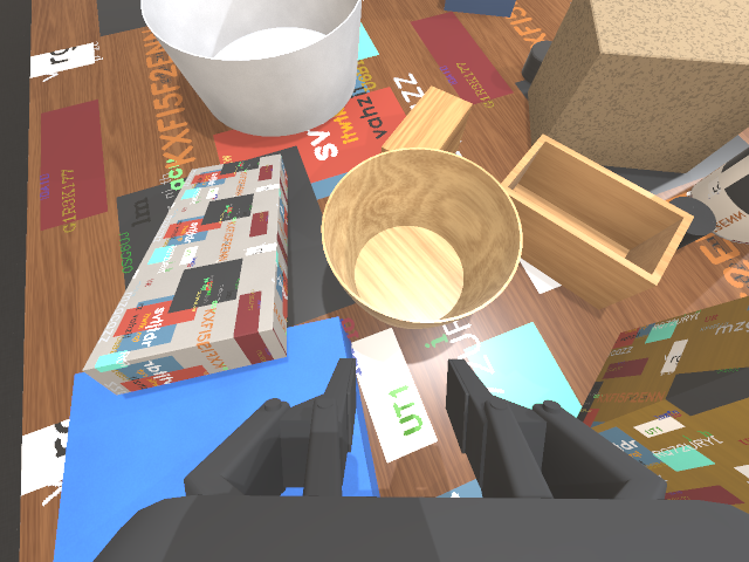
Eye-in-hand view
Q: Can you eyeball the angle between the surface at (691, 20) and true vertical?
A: Roughly 90°
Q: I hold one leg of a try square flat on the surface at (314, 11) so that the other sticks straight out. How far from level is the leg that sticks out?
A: Roughly 8°
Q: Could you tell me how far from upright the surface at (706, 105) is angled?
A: Roughly 0°
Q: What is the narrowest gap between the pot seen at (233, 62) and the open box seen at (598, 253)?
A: Roughly 16.7 centimeters
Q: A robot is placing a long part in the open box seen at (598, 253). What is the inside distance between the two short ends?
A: Roughly 10.1 centimeters
